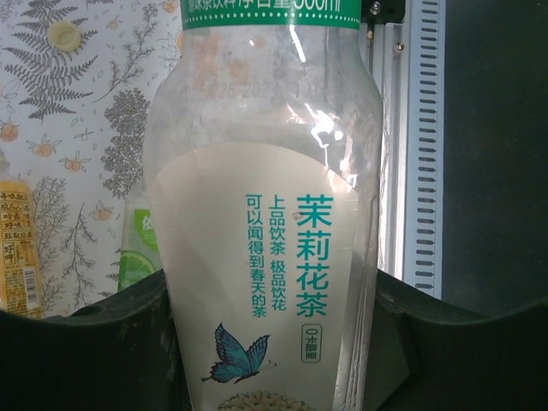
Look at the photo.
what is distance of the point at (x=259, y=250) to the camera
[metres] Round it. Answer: 0.08 m
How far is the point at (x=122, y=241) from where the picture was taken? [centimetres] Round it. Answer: 29 cm
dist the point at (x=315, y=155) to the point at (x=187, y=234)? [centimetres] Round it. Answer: 4 cm
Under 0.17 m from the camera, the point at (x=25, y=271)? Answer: Nope
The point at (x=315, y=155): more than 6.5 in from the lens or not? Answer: Nope
